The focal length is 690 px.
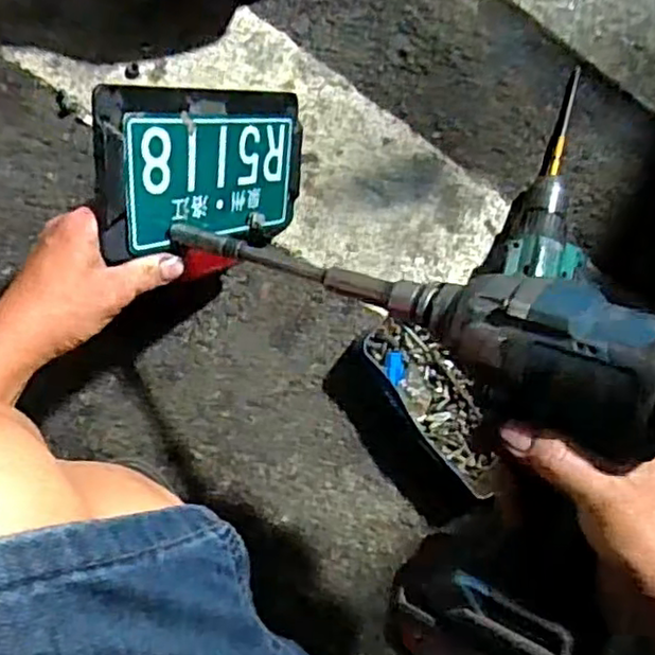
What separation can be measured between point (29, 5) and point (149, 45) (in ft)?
0.324

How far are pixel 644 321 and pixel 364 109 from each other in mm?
366

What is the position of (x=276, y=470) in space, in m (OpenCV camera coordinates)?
(-0.045, 0.125, 0.604)

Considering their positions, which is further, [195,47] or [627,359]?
[195,47]

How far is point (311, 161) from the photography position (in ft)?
1.978

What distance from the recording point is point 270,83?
59.4 cm

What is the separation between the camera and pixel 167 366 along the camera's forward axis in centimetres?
58.5

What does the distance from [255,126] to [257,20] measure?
13.8 centimetres

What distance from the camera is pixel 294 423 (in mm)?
606

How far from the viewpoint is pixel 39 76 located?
0.565 meters

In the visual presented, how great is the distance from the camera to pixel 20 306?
414mm

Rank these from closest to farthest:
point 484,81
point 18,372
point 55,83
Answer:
1. point 18,372
2. point 55,83
3. point 484,81

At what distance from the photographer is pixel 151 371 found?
58.2 centimetres

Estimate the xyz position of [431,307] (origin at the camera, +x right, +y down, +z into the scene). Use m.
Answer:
(0.056, -0.011, 0.369)

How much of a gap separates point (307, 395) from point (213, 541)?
13.62 inches

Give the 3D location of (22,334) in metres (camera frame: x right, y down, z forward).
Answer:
(-0.181, 0.004, 0.408)

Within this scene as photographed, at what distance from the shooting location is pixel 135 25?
57.3cm

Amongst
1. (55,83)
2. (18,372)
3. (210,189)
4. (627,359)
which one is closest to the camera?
(627,359)

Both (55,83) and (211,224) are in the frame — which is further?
(55,83)

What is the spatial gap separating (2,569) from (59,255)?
0.291 m

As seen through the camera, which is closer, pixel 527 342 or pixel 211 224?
pixel 527 342

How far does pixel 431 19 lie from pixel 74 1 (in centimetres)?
31.0

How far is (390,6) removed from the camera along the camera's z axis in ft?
2.031
